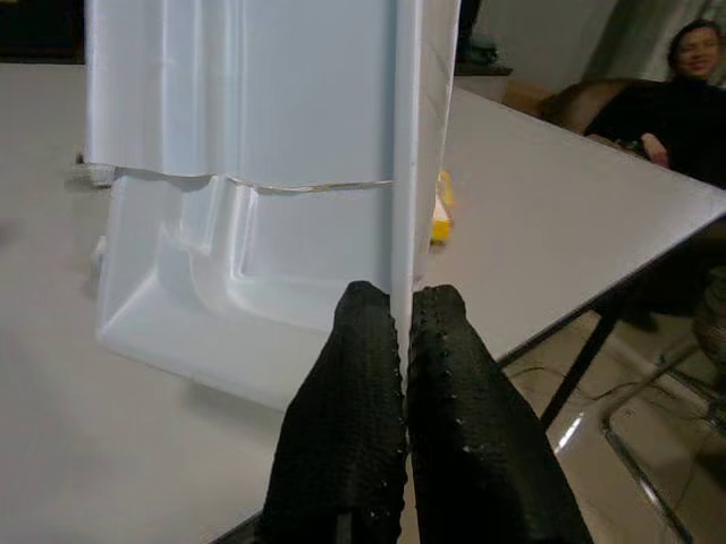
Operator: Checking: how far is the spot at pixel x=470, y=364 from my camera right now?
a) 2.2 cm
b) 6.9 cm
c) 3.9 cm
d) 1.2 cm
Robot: b) 6.9 cm
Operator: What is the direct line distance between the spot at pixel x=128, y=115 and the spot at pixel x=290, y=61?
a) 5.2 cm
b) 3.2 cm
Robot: a) 5.2 cm
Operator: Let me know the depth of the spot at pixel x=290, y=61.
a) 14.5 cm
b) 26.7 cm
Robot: a) 14.5 cm
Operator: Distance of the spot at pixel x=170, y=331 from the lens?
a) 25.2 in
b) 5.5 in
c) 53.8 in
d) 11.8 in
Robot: b) 5.5 in
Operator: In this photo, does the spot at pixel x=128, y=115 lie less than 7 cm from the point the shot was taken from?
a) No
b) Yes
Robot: a) No
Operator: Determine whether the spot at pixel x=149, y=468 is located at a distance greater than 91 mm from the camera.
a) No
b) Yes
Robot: b) Yes
